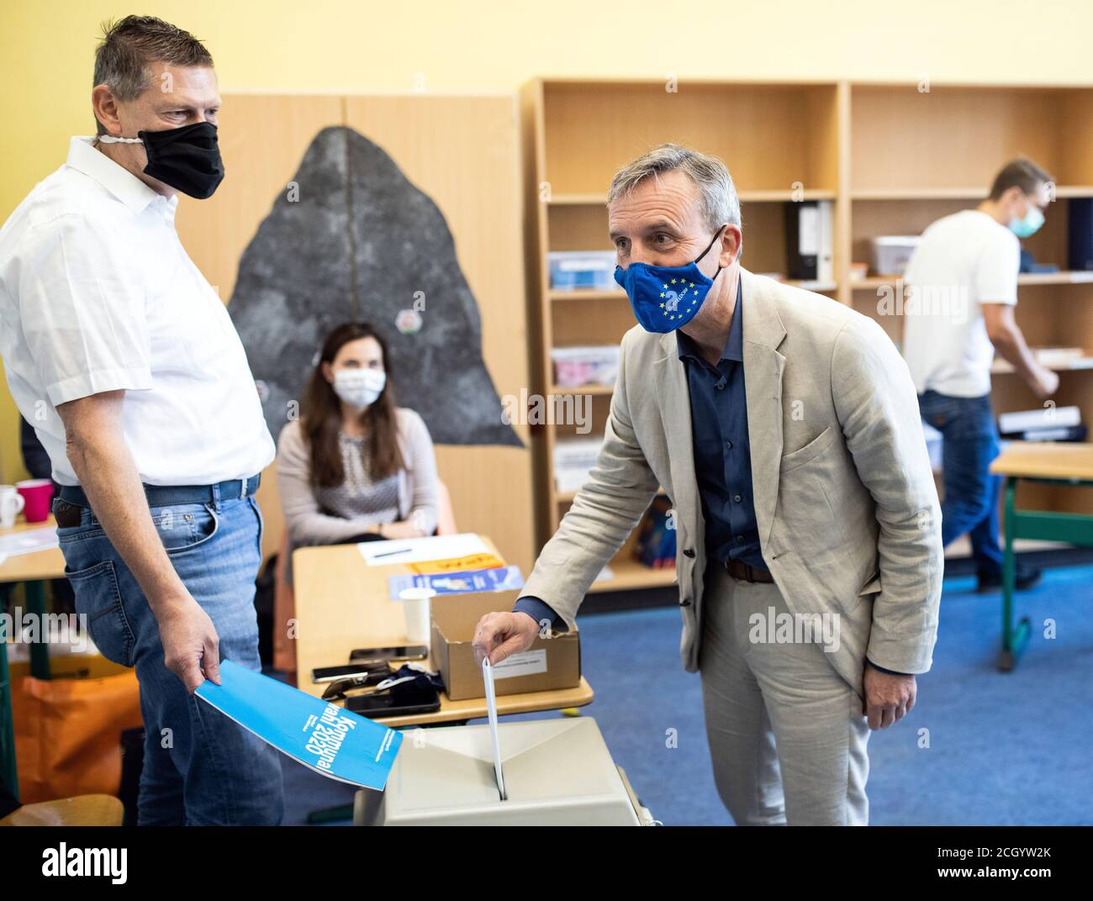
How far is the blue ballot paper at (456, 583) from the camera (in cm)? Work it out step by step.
Edges: (389, 589), (522, 576)
True size ~ 26.2 cm
Size in pixels = sqrt((522 - 389)**2 + (589 - 576)**2) = 134 px
Focal length ~ 1010 px
Distance from the camera = focal length * true size / size in pixels = 1010 * 26.2 / 134 = 197.5 cm
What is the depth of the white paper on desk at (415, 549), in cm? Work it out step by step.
Edges: (361, 555), (485, 543)
True size ~ 29.0 cm
Size in pixels = sqrt((485 - 361)**2 + (555 - 543)**2) = 125 px
Distance from the camera = focal length * true size / size in pixels = 1010 * 29.0 / 125 = 234.3 cm
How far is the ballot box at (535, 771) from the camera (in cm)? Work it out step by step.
Edges: (354, 816), (652, 817)
True size ~ 31.7 cm
Size in pixels = sqrt((652 - 354)**2 + (817 - 816)**2) = 298 px
Distance from the camera = focal length * true size / size in pixels = 1010 * 31.7 / 298 = 107.4 cm
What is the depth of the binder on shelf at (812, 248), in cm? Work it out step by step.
Edges: (808, 200), (808, 281)
True size ~ 32.6 cm
Size in pixels = 281 - 200 = 81 px
Distance from the camera = focal length * true size / size in pixels = 1010 * 32.6 / 81 = 406.5 cm
